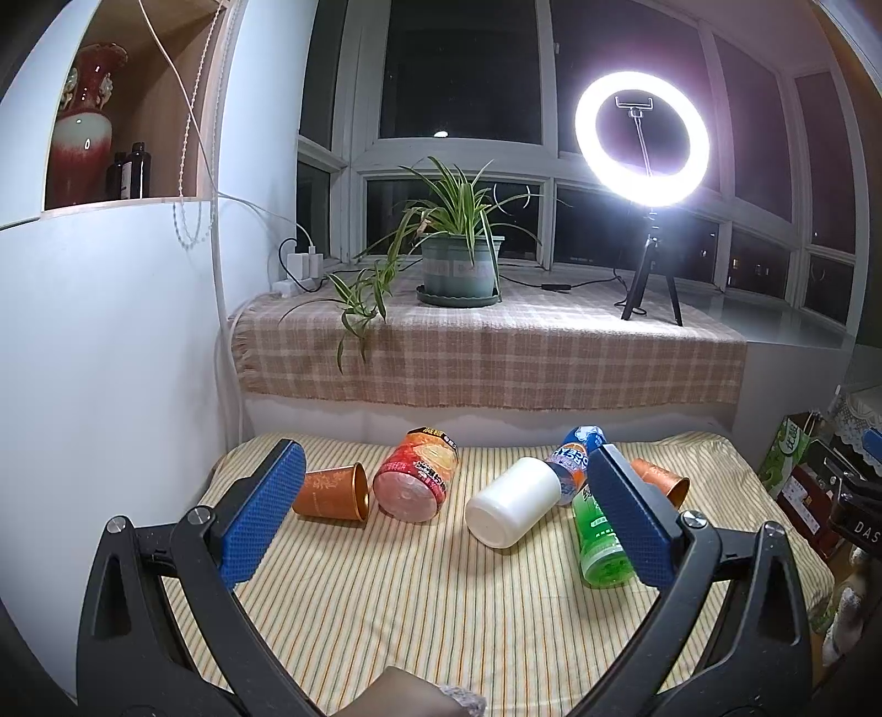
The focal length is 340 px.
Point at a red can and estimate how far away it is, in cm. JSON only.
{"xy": [417, 476], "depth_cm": 34.1}
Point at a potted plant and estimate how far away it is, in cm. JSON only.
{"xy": [461, 265], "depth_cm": 53.4}
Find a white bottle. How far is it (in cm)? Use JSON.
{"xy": [513, 502], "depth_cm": 31.6}
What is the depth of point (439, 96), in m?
0.983
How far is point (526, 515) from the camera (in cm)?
31.5
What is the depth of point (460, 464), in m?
0.472
